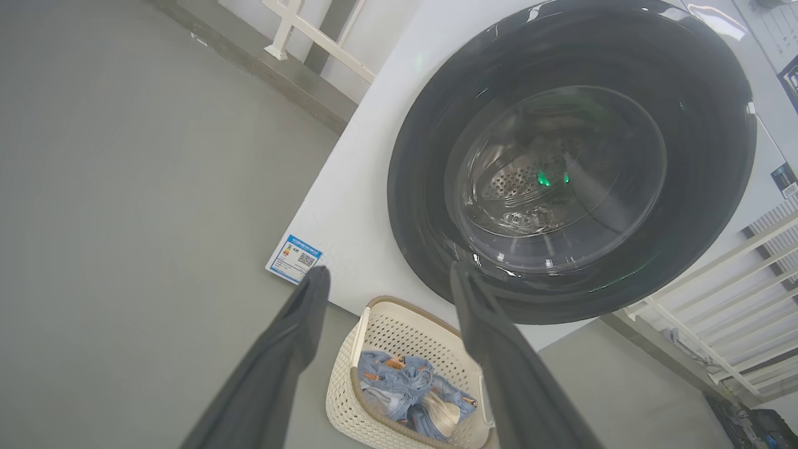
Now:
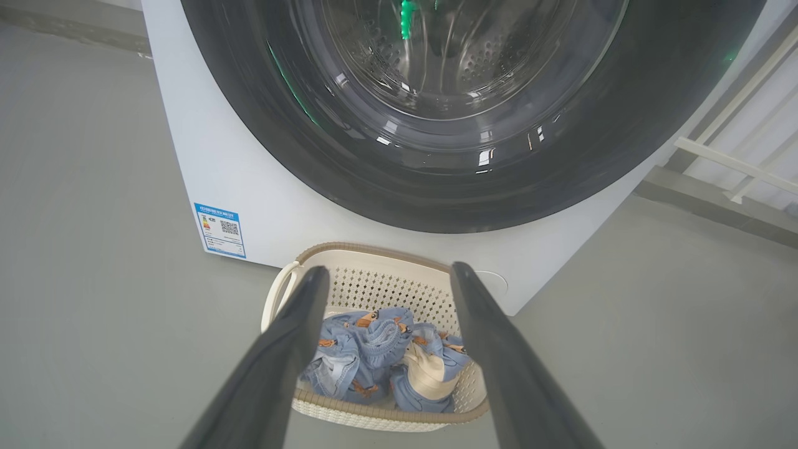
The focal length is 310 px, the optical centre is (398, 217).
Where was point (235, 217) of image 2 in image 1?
[318, 255]
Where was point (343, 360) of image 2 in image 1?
[395, 395]
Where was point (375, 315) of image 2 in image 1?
[403, 360]
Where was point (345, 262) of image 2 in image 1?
[390, 312]
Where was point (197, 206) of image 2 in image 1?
[291, 237]
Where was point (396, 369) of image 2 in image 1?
[416, 407]
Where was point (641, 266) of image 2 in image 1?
[564, 356]
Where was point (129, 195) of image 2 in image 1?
[195, 192]
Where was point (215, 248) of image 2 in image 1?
[277, 269]
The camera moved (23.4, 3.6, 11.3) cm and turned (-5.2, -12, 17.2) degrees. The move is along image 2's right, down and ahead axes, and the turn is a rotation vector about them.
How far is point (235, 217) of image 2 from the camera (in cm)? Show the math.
Same point in image 1: (318, 255)
Lens distortion: small
Corrected for the turn = (318, 255) rotated by (5.2, 12, -17.2) degrees = (394, 238)
Disparity in x = 394 - 235 = 159 px
Pixels from centre = 394 - 398 = -4 px
Depth = (focal length × move right - pixels from centre × move ahead) / disparity = (310 × 23.4 - (-4) × 11.3) / 159 = (7254 - (-45.2)) / 159 = 7299.2 / 159 = 45.9 cm
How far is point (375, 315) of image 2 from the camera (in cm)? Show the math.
Same point in image 1: (403, 360)
Lens distortion: small
Corrected for the turn = (403, 360) rotated by (5.2, 12, -17.2) degrees = (505, 315)
Disparity in x = 505 - 375 = 130 px
Pixels from centre = 505 - 398 = 107 px
Depth = (focal length × move right - pixels from centre × move ahead) / disparity = (310 × 23.4 - 107 × 11.3) / 130 = (7254 - 1209.1) / 130 = 6044.9 / 130 = 46.5 cm
